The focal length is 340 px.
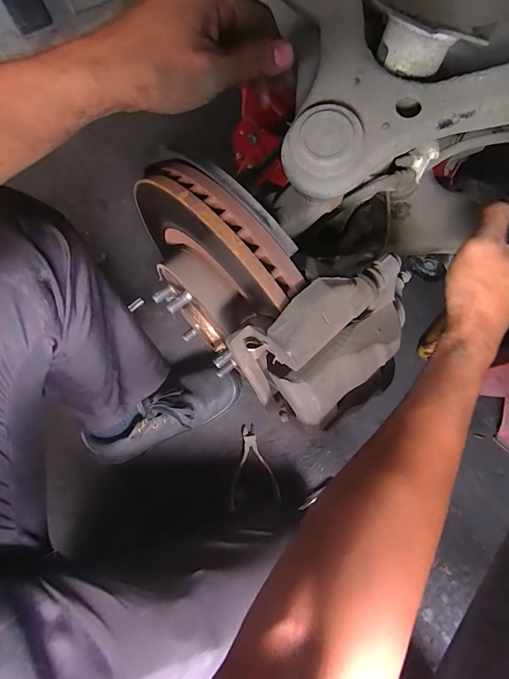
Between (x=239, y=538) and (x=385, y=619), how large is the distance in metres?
0.328

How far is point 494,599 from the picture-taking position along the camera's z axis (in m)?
0.326

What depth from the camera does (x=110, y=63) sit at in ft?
0.740

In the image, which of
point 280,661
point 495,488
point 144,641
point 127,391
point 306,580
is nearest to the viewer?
point 280,661

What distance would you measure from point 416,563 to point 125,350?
0.431 metres

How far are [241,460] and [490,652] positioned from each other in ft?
1.452

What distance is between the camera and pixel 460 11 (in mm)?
229

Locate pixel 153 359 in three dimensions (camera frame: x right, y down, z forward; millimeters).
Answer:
(-149, 30, 543)

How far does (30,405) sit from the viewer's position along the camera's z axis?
36.6 cm

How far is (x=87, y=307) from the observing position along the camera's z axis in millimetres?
376

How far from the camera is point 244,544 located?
1.556 feet

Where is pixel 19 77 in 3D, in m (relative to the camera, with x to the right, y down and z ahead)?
(-0.141, -0.160, 0.222)

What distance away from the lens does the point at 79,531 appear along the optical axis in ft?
2.047

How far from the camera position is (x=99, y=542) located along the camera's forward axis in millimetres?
607

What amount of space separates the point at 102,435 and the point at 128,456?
0.076 meters

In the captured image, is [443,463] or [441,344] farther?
[441,344]

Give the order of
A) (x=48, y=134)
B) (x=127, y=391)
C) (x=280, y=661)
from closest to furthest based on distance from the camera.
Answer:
1. (x=280, y=661)
2. (x=48, y=134)
3. (x=127, y=391)

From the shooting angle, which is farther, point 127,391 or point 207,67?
point 127,391

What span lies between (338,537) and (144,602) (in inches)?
10.90

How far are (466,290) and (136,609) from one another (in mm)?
444

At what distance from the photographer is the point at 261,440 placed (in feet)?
2.282

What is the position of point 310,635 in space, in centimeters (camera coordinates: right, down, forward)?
(3.3, 16.5, 19.4)

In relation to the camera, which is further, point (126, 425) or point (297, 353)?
point (126, 425)
